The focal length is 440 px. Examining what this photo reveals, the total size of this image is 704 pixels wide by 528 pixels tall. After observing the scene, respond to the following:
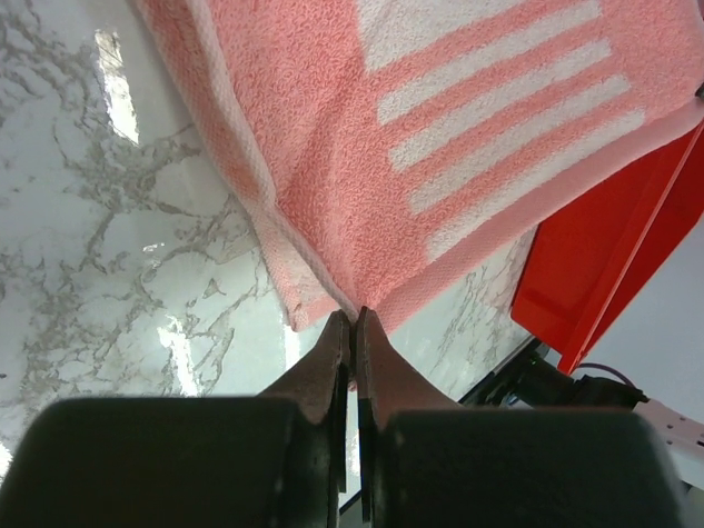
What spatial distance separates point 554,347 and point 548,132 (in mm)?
270

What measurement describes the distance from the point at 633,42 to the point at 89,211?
23.7 centimetres

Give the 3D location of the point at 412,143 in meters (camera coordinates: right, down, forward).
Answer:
(0.022, -0.045, 0.163)

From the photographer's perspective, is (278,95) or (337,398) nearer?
(337,398)

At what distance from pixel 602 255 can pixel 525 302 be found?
3.81 inches

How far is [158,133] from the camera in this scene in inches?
4.76

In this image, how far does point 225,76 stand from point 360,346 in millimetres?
77

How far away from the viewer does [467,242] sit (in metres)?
0.18

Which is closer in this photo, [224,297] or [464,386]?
[224,297]

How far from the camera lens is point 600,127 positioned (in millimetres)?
199

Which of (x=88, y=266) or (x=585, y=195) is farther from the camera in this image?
(x=585, y=195)

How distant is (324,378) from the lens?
88mm

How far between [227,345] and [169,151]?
85 millimetres

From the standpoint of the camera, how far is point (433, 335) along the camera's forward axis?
1.082 feet

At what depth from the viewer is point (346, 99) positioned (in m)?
0.14

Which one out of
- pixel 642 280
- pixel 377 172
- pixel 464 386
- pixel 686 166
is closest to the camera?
pixel 377 172

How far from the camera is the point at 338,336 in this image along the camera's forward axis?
116mm

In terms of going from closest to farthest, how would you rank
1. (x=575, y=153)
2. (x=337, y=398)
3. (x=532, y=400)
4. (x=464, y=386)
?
(x=337, y=398) → (x=575, y=153) → (x=464, y=386) → (x=532, y=400)

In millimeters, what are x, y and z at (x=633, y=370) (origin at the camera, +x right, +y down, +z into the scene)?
(520, 197, 788)

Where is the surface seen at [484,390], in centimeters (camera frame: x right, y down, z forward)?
(15.7, 15.0, 51.2)

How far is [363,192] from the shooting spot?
0.15 m

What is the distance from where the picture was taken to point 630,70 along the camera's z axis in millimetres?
203

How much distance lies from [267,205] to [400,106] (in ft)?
0.22
